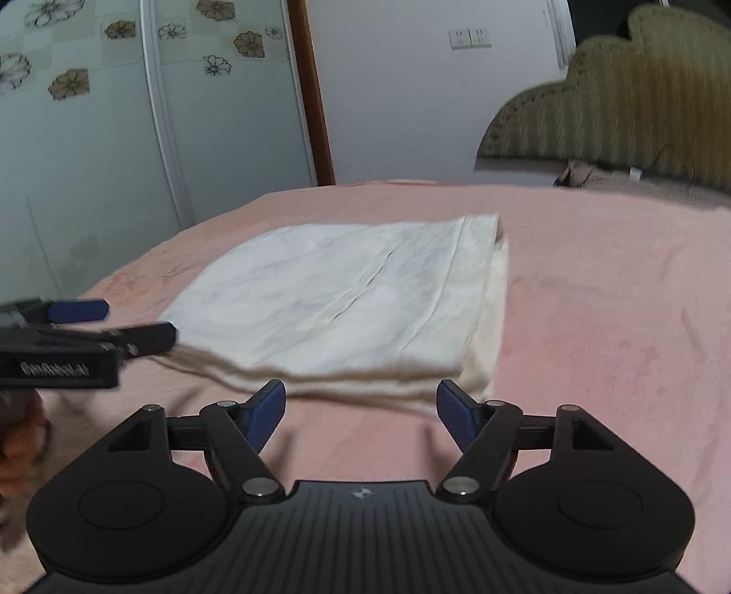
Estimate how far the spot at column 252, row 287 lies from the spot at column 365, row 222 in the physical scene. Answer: 23.5 cm
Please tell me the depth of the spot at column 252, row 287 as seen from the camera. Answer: 30.4 cm
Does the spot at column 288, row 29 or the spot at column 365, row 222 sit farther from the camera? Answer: the spot at column 288, row 29
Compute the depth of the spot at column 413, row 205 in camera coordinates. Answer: 53.3 cm
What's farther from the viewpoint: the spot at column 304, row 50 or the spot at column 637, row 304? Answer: the spot at column 304, row 50
